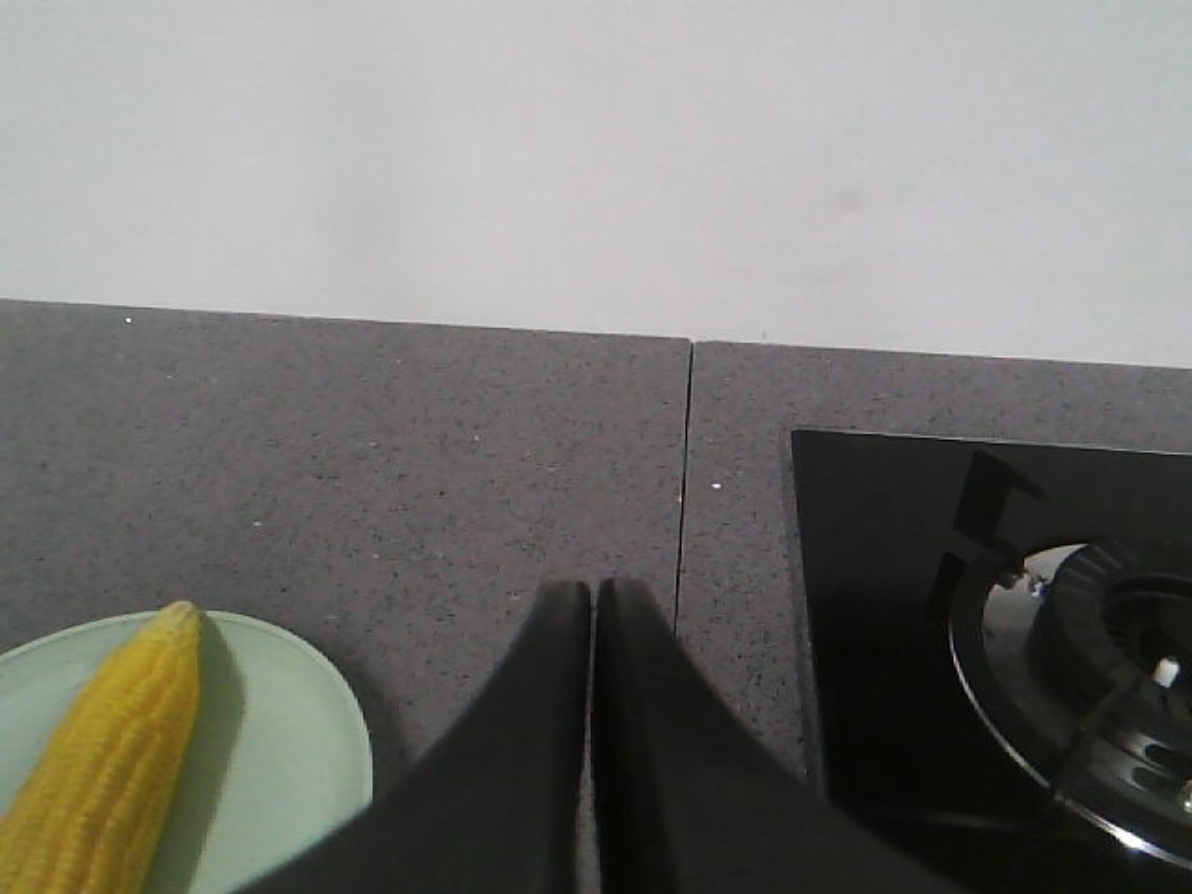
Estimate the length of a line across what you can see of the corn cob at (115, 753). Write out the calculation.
Physical size ≈ 4.3 cm
Edge pixels: (53, 734), (177, 773)
Apparent size = sqrt((177 - 53)^2 + (773 - 734)^2) = 130 px
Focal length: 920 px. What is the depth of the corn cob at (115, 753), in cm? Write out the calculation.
Distance = focal length * physical size / apparent size = 920 * 4.3 / 130 = 30.4 cm
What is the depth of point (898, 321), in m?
0.617
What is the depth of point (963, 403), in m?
0.578
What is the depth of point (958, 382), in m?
0.595
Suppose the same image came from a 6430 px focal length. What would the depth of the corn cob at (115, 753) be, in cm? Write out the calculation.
Distance = focal length * physical size / apparent size = 6430 * 4.3 / 130 = 212.7 cm
